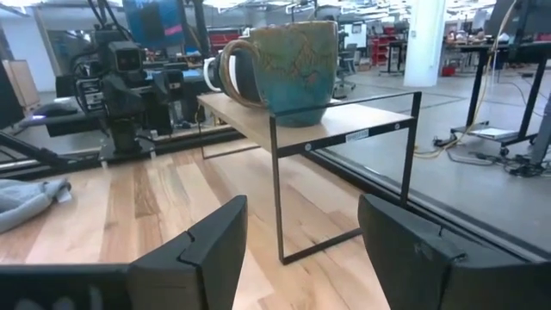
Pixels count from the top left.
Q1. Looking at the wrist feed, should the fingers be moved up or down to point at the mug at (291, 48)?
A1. up

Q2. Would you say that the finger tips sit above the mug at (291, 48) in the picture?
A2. no

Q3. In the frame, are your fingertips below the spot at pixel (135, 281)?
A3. no

